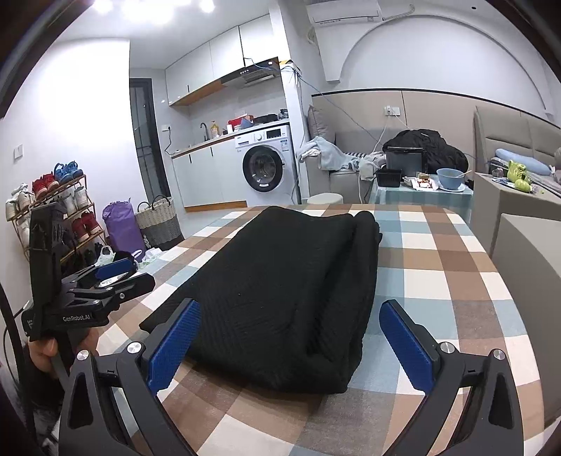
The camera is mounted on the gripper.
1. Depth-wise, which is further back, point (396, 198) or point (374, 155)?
point (374, 155)
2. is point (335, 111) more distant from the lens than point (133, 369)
Yes
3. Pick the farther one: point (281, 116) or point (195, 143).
point (195, 143)
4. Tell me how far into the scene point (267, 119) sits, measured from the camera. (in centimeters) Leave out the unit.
224
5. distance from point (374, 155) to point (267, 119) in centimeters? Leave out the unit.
136
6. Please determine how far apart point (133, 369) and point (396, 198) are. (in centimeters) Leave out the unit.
124
